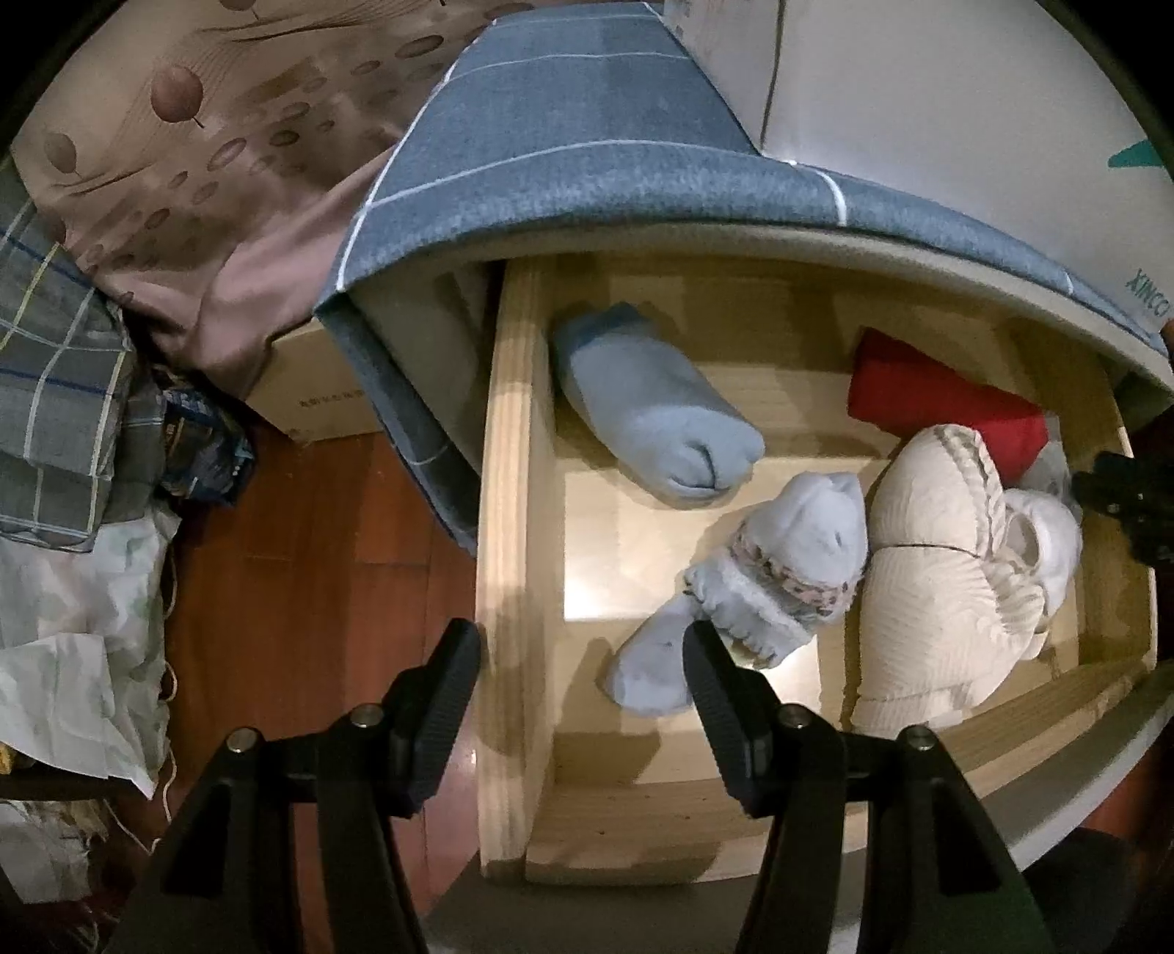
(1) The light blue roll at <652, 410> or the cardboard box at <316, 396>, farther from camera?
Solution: cardboard box
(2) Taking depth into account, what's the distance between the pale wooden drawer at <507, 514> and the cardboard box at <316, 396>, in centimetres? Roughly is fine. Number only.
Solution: 50
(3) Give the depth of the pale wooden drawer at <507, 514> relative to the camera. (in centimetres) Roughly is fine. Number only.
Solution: 14
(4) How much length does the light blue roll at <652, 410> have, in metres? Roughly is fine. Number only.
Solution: 0.11
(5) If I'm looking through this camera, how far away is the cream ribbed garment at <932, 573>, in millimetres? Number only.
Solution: 139
